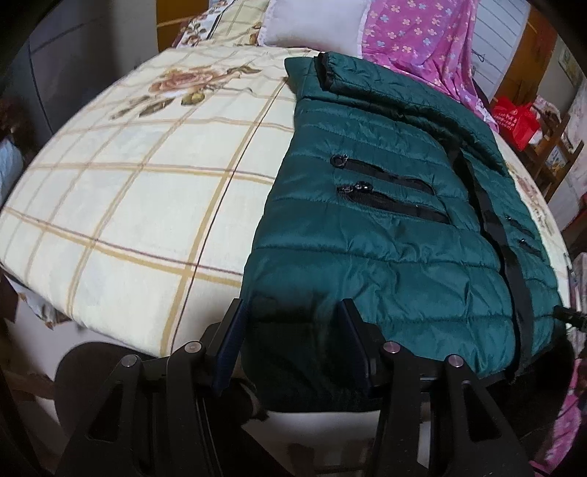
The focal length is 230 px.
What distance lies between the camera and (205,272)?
0.149 m

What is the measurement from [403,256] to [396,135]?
0.576ft

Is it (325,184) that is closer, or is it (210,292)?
(210,292)

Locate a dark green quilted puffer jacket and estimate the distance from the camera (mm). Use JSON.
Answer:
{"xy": [374, 235], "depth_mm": 143}

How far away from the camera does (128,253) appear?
0.145m

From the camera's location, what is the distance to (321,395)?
0.094 metres

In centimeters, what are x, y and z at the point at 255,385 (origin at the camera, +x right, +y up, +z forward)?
(-2.0, -7.3, 10.1)

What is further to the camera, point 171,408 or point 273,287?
point 273,287

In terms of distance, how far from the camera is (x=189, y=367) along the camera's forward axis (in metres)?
0.062

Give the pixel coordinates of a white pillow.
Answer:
[312,26]

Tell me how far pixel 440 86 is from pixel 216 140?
113.6 cm

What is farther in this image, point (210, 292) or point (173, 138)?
point (173, 138)

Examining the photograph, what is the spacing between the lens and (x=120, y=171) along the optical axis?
18.6 cm

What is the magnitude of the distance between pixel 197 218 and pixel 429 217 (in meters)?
0.193

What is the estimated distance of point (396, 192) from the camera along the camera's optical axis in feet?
0.586

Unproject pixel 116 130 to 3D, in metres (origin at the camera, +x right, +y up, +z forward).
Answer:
(-0.269, 0.174, 0.227)

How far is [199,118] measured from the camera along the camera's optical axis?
245 millimetres

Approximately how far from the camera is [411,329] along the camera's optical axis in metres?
0.111

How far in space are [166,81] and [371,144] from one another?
44.3 centimetres
